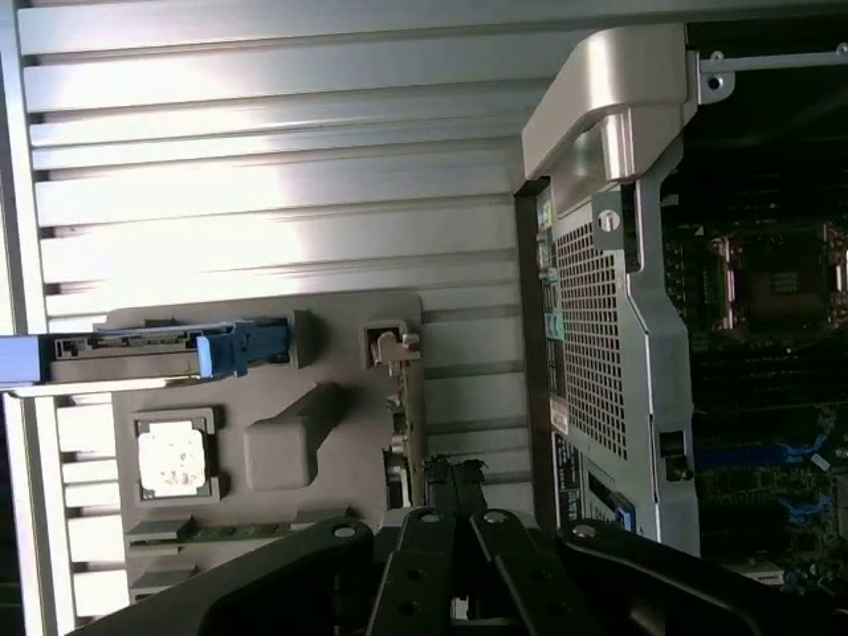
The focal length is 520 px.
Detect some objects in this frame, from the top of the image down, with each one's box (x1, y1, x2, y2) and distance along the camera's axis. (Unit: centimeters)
- computer motherboard: [662, 142, 848, 595], 35.1 cm
- silver CPU chip: [138, 420, 208, 498], 34.6 cm

